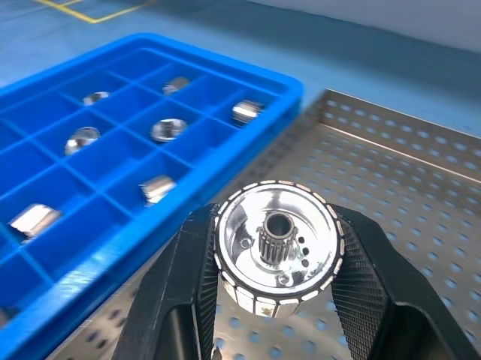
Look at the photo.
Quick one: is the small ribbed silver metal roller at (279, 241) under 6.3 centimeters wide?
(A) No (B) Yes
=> (B)
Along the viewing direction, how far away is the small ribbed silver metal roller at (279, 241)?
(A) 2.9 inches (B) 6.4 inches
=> (A)
